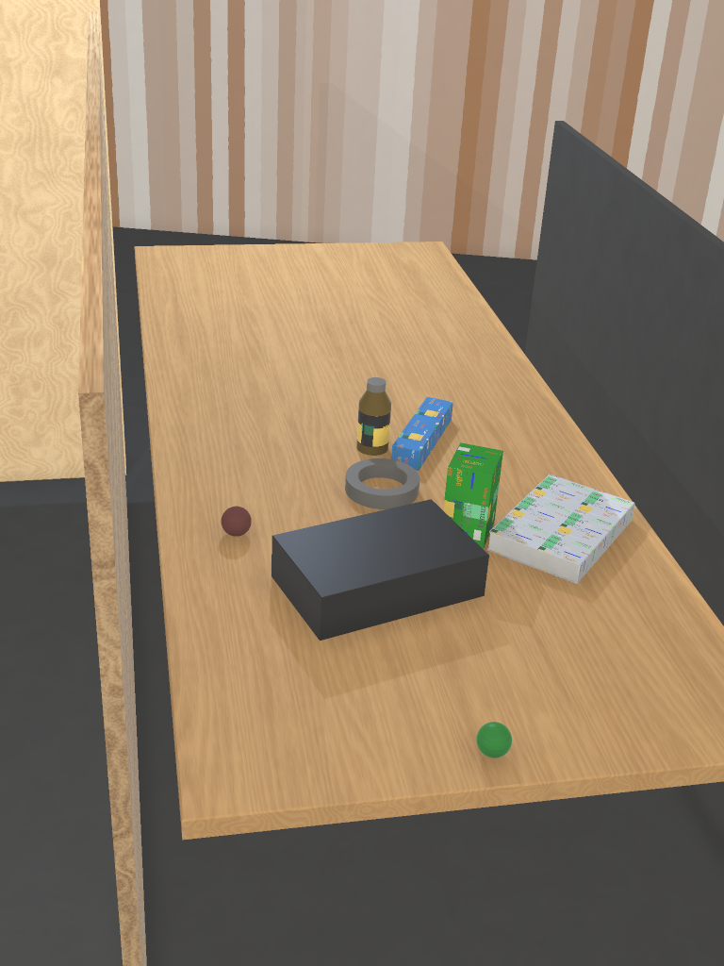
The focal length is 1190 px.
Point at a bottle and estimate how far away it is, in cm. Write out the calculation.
Pixel: (373, 419)
Endpoints: (372, 455), (376, 378)
Size in pixels = √((376 − 372)² + (455 − 378)²) = 77 px
Actual size ≈ 12.6 cm
Distance = focal length × actual size ÷ size in pixels = 1190 × 12.6 ÷ 77 = 194.7 cm
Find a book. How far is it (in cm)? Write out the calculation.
Pixel: (561, 527)
Endpoints: (513, 508), (610, 545)
Size in pixels = √((610 − 513)² + (545 − 508)²) = 104 px
Actual size ≈ 14.8 cm
Distance = focal length × actual size ÷ size in pixels = 1190 × 14.8 ÷ 104 = 169.3 cm
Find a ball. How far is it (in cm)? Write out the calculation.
Pixel: (236, 521)
Endpoints: (222, 521), (251, 521)
Size in pixels = 251 − 222 = 29 px
Actual size ≈ 4.1 cm
Distance = focal length × actual size ÷ size in pixels = 1190 × 4.1 ÷ 29 = 168.2 cm
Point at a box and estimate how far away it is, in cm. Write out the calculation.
Pixel: (377, 568)
Endpoints: (282, 591), (479, 545)
Size in pixels = √((479 − 282)² + (591 − 545)²) = 202 px
Actual size ≈ 26.7 cm
Distance = focal length × actual size ÷ size in pixels = 1190 × 26.7 ÷ 202 = 157.3 cm
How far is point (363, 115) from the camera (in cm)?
455.5
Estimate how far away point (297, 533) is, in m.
1.591
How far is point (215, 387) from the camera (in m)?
2.110
